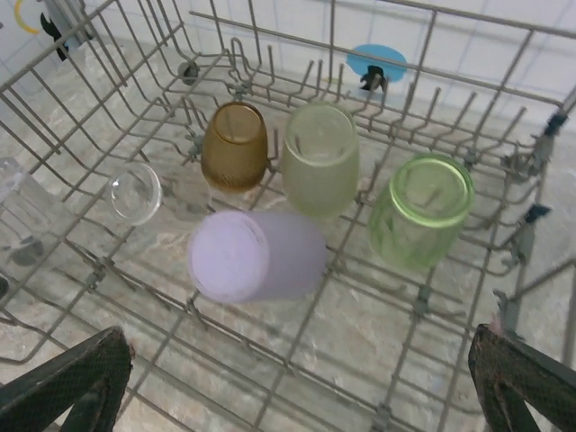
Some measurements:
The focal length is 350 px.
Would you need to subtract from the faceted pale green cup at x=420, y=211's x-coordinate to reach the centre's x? yes
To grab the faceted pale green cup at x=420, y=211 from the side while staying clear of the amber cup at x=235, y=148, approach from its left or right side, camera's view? right
